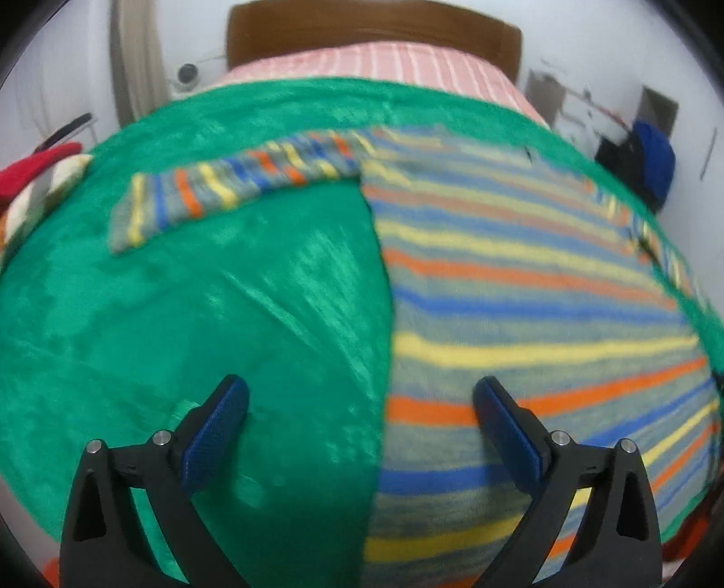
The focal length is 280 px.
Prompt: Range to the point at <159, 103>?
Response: 125.0 centimeters.

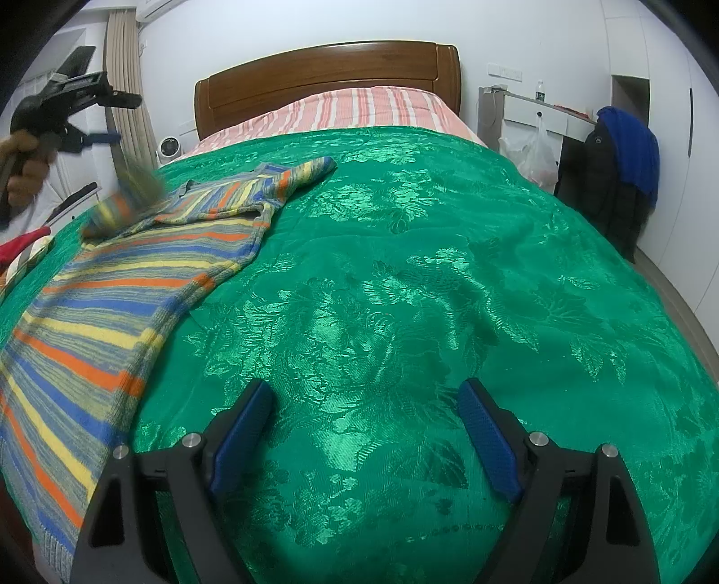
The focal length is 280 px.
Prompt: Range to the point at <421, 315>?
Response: 13.2 centimeters.

